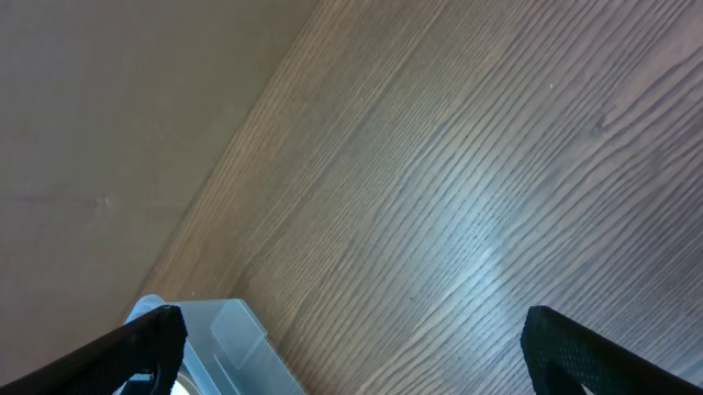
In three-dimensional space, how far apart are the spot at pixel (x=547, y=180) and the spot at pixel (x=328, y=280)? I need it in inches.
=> 10.4 inches
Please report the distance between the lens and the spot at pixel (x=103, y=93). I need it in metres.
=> 0.384 metres
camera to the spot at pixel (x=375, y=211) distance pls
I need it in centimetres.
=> 41.6 centimetres
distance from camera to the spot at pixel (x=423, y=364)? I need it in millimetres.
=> 373 millimetres
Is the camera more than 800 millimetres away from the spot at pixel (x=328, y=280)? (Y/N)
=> N
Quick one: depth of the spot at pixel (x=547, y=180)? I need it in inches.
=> 13.1 inches
